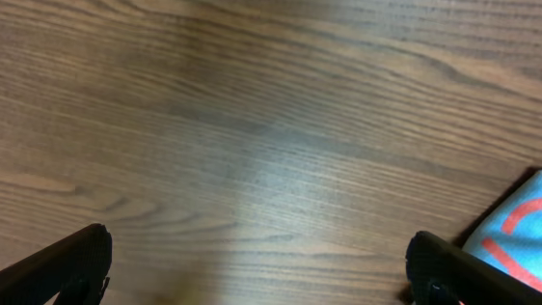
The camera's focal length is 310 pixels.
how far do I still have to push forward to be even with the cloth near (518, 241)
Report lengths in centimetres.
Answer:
Approximately 8.4 centimeters.
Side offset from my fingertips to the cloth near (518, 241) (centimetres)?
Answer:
17.3 centimeters to the right.
